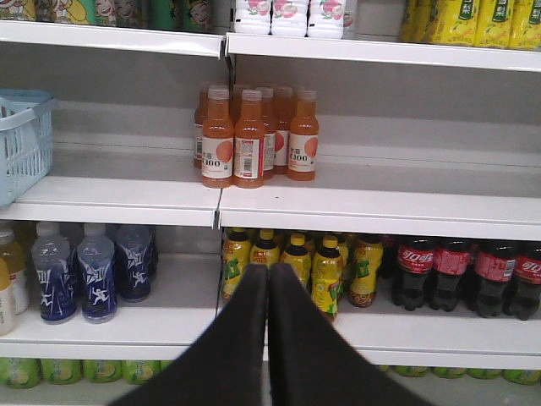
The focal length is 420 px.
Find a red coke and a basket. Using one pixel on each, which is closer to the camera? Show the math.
Red coke: pixel (416, 249), depth ≈ 95.7 cm
Basket: pixel (35, 151), depth ≈ 78.2 cm
Comparison: 78.2 < 95.7
Closer: basket
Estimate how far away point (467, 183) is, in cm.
98.7
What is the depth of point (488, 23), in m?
0.75
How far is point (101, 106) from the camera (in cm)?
102.7
